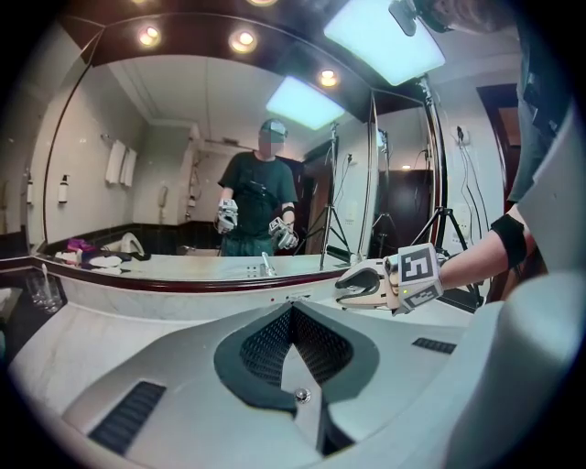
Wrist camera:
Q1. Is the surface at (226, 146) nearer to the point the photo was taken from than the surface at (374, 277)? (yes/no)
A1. No.

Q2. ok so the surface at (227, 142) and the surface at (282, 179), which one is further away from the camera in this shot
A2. The surface at (227, 142).

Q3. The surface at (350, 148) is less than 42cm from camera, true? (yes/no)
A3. No.

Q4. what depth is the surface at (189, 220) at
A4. Roughly 181.9cm.

